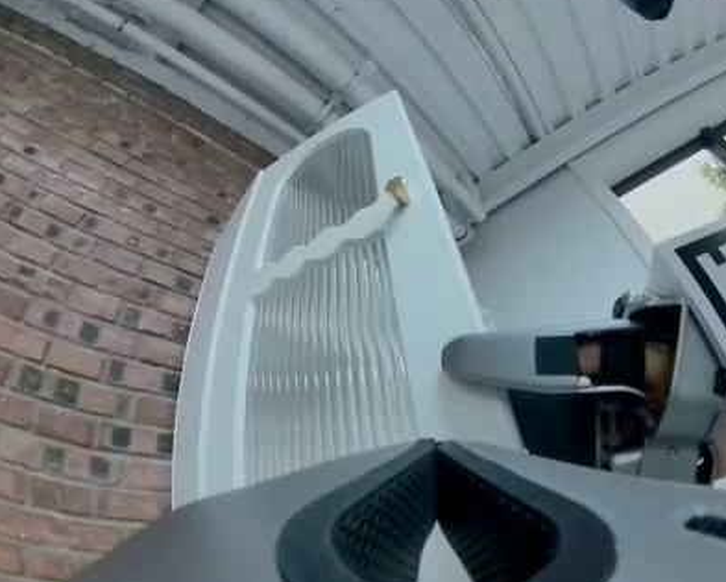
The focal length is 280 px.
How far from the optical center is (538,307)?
1257 mm

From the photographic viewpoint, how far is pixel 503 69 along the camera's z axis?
1.148m

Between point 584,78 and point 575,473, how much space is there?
2061mm

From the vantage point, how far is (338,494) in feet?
0.219

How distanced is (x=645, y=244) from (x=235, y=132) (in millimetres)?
1920

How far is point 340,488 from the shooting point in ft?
0.227

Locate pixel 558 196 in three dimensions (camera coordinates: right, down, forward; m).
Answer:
(1.146, -0.603, 1.374)

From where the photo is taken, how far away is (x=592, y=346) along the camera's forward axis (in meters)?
0.095

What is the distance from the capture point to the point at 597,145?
1.270 meters

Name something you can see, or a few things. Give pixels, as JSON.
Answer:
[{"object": "small brass knob", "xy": [396, 191]}]

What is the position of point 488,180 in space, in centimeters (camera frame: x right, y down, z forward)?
(81.0, -76.8, 168.5)

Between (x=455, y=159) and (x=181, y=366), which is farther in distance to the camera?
(x=455, y=159)

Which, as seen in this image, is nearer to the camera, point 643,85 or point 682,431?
point 682,431

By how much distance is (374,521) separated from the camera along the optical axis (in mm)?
66

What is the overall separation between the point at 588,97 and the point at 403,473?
215.0 cm

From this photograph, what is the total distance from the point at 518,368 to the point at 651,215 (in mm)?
2090

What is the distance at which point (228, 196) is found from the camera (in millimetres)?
899

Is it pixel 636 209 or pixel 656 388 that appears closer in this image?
pixel 656 388
